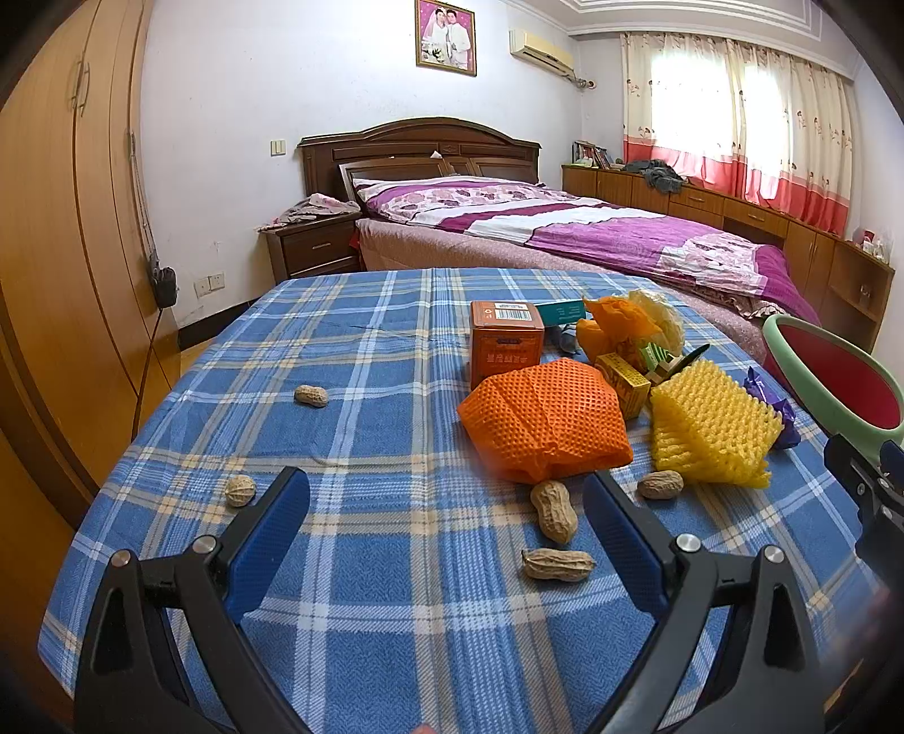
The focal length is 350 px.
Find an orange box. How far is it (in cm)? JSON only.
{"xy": [507, 330], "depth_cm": 20.5}
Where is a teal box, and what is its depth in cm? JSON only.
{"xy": [557, 311], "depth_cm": 27.0}
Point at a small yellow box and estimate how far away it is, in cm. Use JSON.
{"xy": [632, 388], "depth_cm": 18.9}
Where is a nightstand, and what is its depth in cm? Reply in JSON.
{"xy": [312, 248], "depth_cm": 153.5}
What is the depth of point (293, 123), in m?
1.43
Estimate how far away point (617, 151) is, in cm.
275.4
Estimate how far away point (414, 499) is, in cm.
16.1
